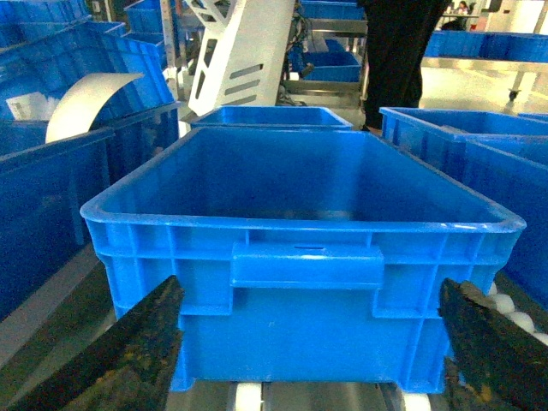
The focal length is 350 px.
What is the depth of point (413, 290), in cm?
25.8
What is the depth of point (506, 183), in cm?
48.7
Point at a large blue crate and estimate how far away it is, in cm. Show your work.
Position in the image: (294, 235)
Edges: (99, 258), (505, 261)
Size in the image = √((505 - 99)² + (261 - 258)²) = 406 px
True size ≈ 29.2 cm
Distance = focal length × true size / size in the image = 350 × 29.2 / 406 = 25.2 cm
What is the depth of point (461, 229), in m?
0.233
